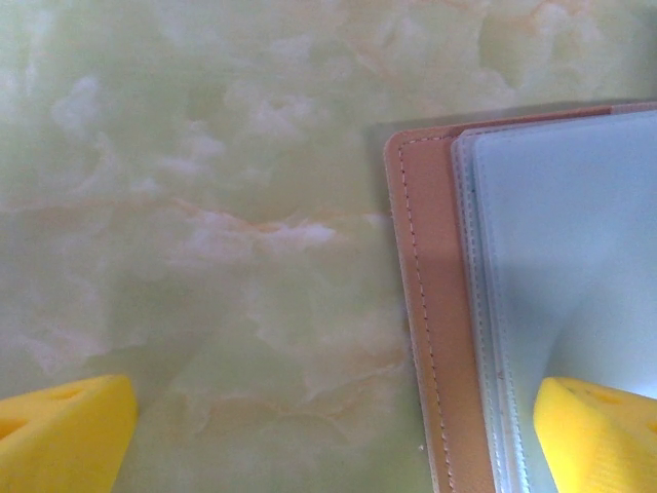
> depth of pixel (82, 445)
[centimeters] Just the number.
7.7
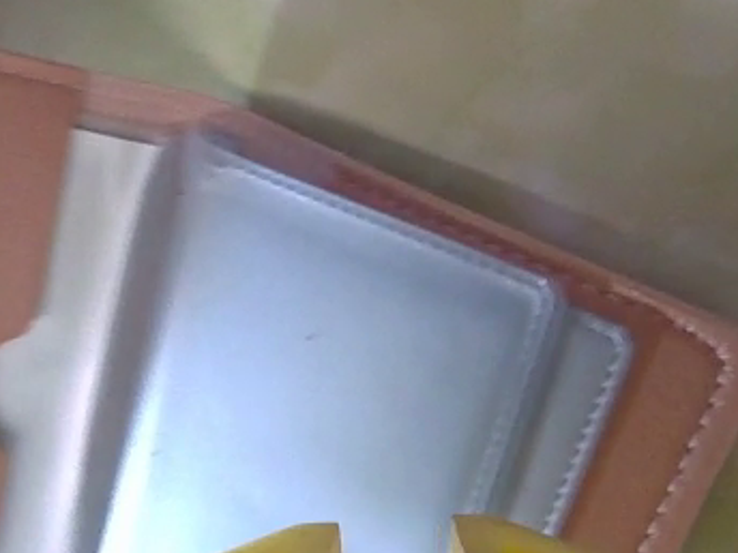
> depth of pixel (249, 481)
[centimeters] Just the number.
12.6
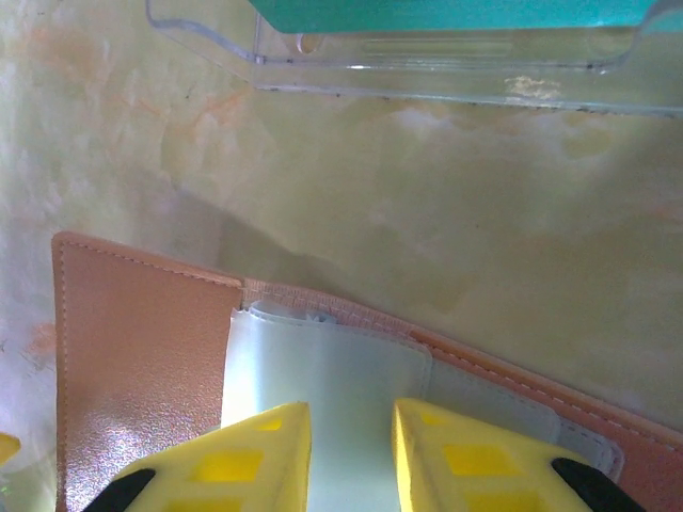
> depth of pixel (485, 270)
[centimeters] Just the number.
8.4
